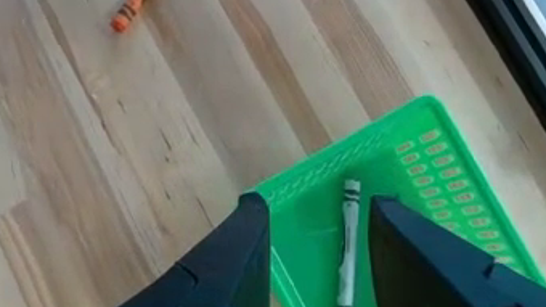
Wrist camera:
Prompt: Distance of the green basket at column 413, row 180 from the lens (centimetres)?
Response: 29.5 centimetres

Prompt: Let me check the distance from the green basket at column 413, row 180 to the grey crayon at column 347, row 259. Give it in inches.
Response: 2.3 inches

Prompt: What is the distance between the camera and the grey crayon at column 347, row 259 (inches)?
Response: 11.3 inches

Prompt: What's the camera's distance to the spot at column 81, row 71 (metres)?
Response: 0.281 metres

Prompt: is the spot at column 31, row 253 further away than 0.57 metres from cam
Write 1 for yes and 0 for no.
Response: 0

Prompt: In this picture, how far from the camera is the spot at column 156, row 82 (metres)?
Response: 0.286 metres

